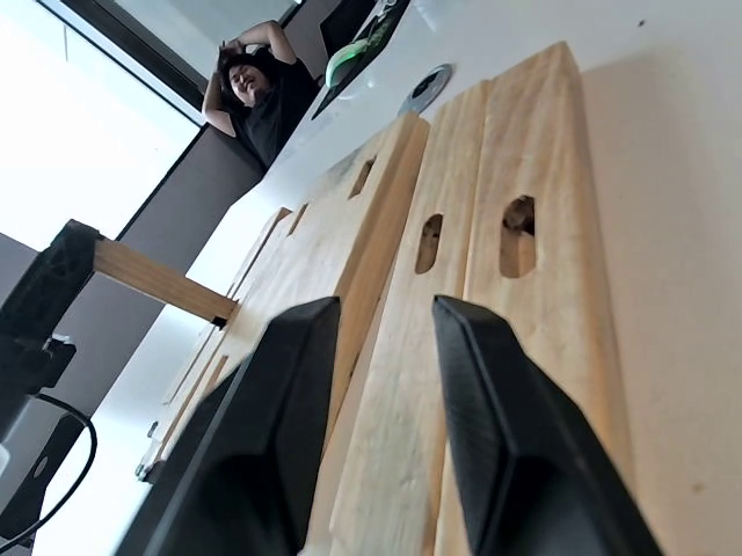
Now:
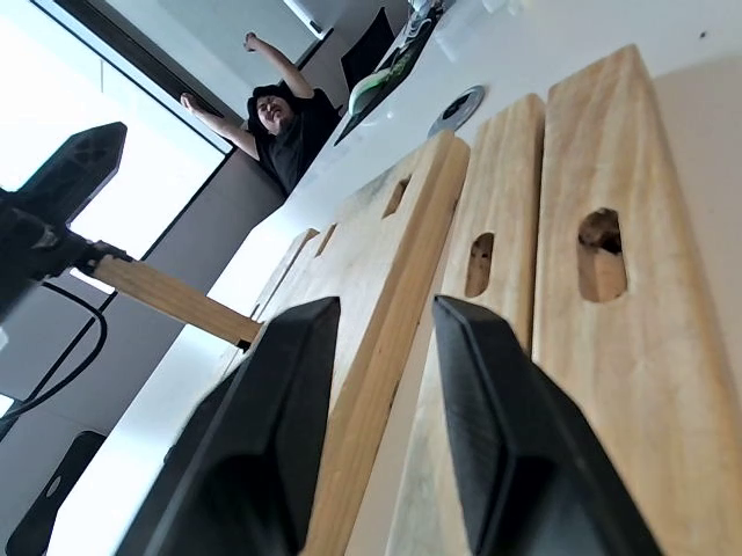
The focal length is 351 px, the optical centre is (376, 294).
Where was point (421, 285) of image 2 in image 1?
[382, 263]
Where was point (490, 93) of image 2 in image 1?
[457, 72]
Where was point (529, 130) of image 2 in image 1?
[480, 116]
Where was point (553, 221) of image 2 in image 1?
[488, 205]
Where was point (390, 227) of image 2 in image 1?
[354, 208]
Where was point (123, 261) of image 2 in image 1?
[94, 242]
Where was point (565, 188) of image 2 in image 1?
[500, 174]
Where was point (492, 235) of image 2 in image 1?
[441, 216]
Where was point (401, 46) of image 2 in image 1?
[379, 15]
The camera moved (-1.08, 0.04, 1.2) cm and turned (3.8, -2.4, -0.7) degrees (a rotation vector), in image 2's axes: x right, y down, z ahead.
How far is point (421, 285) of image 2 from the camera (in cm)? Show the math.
In image 1: (382, 263)
Lens distortion: small
With the camera's turn undone = (382, 263) rotated by (-3.8, 2.4, 0.7) degrees = (397, 286)
Disparity in x = 397 − 421 = -24 px
Pixels from centre = 397 − 376 = 21 px
Depth = (focal length × move right − pixels from centre × move ahead) / disparity = (351 × (-1.08) − 21 × 1.2) / (-24) = (-379.08 − 25.2) / (-24) = -404.28 / (-24) = 16.8 cm
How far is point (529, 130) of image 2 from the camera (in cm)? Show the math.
In image 1: (480, 116)
Lens distortion: small
With the camera's turn undone = (480, 116) rotated by (-3.8, 2.4, 0.7) degrees = (495, 144)
Disparity in x = 495 − 529 = -34 px
Pixels from centre = 495 − 376 = 119 px
Depth = (focal length × move right − pixels from centre × move ahead) / disparity = (351 × (-1.08) − 119 × 1.2) / (-34) = (-379.08 − 142.8) / (-34) = -521.88 / (-34) = 15.3 cm
